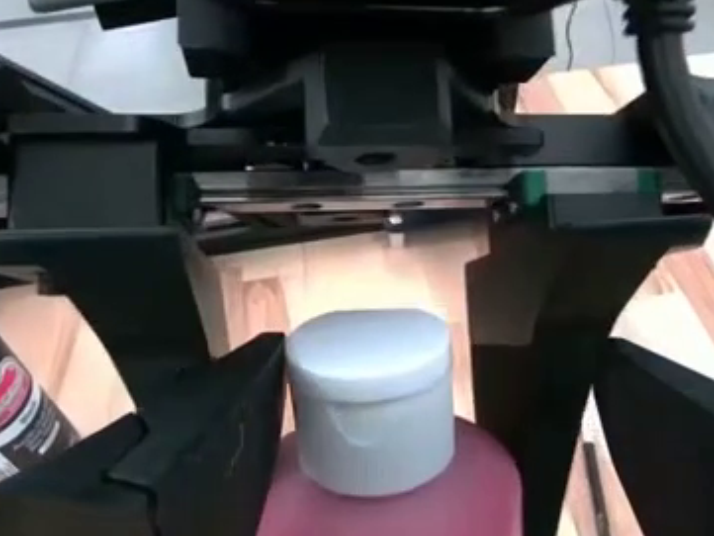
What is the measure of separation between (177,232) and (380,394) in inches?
1.55

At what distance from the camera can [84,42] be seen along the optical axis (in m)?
2.423

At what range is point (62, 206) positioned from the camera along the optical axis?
10.1cm

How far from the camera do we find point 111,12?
2.342 feet

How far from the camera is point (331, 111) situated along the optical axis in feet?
0.303

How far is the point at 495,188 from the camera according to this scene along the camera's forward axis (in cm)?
12.3

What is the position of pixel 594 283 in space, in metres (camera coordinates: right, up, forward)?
(0.041, -0.003, 0.109)

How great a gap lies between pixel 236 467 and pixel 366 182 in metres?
0.058

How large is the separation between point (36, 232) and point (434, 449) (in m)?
0.069

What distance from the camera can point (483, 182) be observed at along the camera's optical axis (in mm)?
121

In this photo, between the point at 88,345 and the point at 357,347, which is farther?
the point at 88,345

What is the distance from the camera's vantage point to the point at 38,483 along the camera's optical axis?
6.2 cm

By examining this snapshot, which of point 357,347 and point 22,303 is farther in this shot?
point 22,303

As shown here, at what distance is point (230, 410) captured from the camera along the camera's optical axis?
0.080 m

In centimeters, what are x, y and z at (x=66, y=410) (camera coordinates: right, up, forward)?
(-18.7, -9.1, 42.3)

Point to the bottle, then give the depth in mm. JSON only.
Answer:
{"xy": [380, 507], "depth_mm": 103}

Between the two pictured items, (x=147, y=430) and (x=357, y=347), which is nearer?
(x=147, y=430)

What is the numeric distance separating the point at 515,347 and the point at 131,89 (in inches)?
89.97
